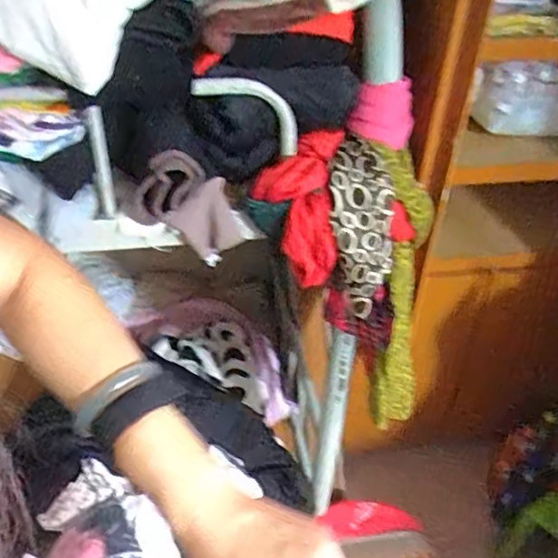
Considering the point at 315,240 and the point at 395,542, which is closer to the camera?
the point at 315,240

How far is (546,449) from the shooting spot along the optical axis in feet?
5.200

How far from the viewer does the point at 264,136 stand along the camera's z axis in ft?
2.520

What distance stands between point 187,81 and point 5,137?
9.55 inches

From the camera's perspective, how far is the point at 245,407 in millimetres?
1467

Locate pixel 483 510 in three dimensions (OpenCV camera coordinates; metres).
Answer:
(0.596, 0.675, 1.676)

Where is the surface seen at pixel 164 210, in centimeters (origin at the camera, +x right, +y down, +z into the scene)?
(-15.4, -9.2, 77.2)

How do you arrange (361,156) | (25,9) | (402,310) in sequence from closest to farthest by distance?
(25,9) → (361,156) → (402,310)

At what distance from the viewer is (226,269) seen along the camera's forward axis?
169.7 cm

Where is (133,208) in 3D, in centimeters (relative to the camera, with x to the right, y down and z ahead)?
(-19.9, -9.6, 78.5)

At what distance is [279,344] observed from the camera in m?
1.577

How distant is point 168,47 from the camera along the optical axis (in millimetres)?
688

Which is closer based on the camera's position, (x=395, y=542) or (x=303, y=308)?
(x=395, y=542)

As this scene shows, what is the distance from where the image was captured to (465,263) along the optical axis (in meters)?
1.416

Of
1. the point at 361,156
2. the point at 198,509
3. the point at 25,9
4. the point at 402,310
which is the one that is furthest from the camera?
the point at 402,310

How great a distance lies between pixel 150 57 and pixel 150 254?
111.9 cm

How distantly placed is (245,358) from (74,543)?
2.057 feet

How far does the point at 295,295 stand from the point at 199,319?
34.8 centimetres

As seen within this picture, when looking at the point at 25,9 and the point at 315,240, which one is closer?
the point at 25,9

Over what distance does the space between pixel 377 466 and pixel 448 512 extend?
0.843ft

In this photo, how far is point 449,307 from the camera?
1540 mm

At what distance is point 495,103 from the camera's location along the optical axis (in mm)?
1264

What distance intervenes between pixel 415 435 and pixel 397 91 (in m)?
1.359
